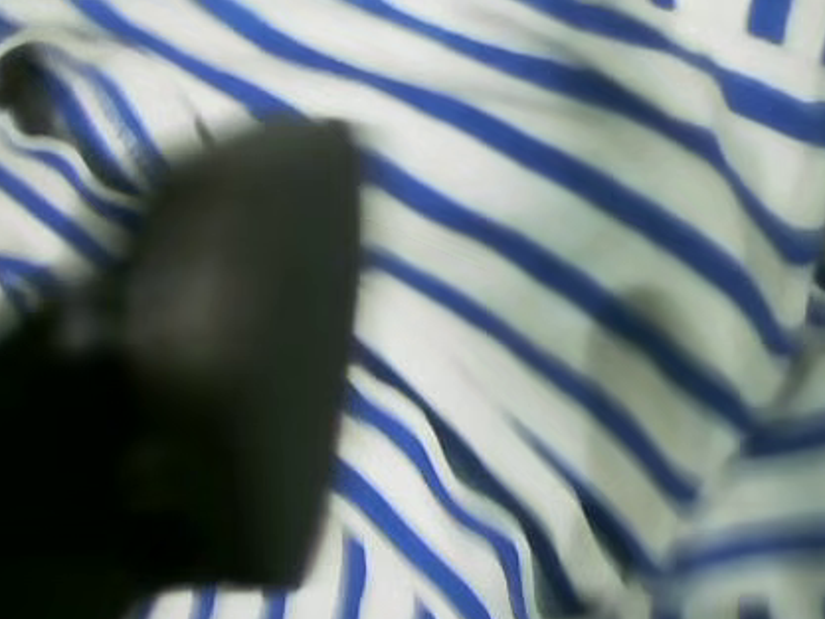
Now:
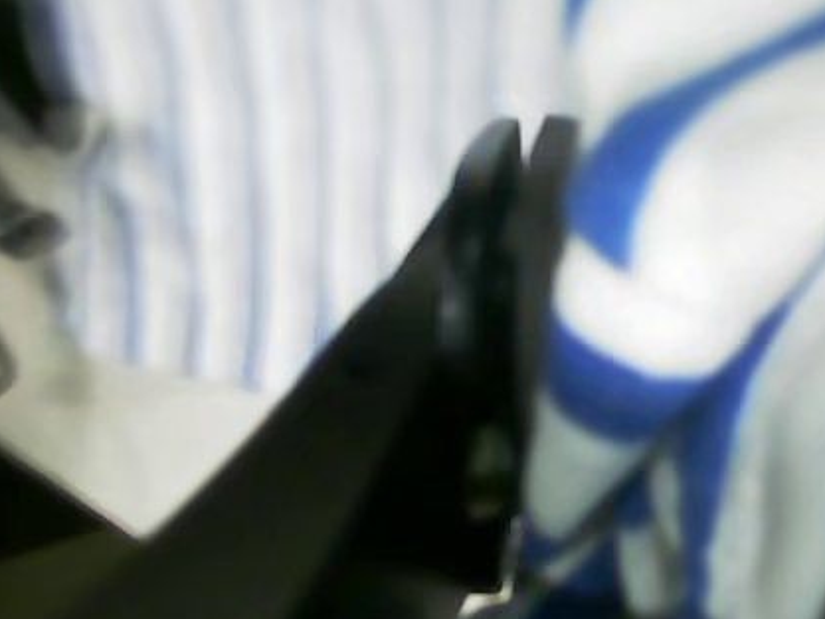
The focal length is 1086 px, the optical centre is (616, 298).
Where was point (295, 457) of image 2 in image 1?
on the gripper
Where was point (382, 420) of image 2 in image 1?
on the gripper
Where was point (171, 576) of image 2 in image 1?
on the gripper
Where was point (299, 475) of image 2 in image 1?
on the gripper
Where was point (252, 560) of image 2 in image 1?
on the gripper
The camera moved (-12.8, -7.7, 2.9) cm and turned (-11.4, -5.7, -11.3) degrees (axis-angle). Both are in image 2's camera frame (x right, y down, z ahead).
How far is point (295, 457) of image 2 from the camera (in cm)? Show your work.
Same point in image 1: it moves with the camera, so can't triangulate
Estimated depth ≈ 7.5 cm
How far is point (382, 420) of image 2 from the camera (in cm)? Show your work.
Same point in image 1: it moves with the camera, so can't triangulate
Estimated depth ≈ 7.8 cm
